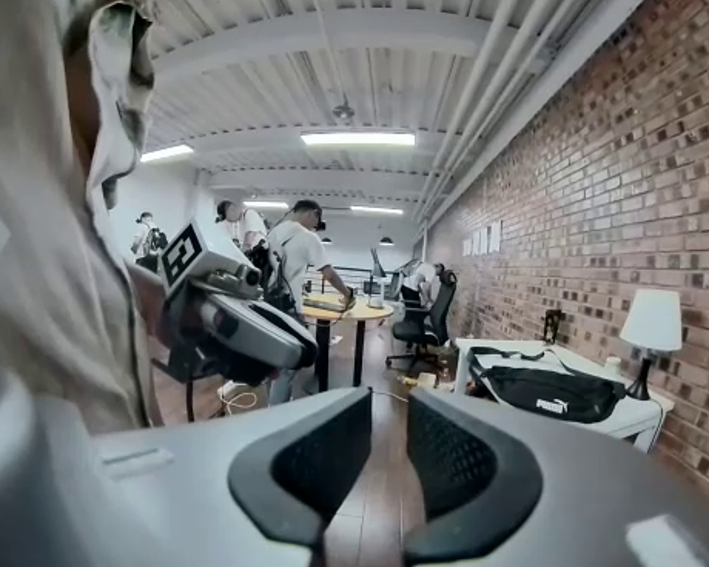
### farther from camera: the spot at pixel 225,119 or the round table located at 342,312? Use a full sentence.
Of the spot at pixel 225,119 and the round table located at 342,312, the more remote from the camera is the spot at pixel 225,119.

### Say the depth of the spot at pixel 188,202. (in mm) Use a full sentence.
In this image, the depth of the spot at pixel 188,202 is roughly 4839 mm.

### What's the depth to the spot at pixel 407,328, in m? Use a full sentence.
The estimated depth of the spot at pixel 407,328 from the camera is 2.365 m.

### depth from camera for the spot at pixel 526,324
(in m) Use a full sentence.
The camera is separated from the spot at pixel 526,324 by 1.344 m.

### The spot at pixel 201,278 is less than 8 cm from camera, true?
no

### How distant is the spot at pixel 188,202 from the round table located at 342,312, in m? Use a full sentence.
The distance from the round table located at 342,312 to the spot at pixel 188,202 is 5.359 m.

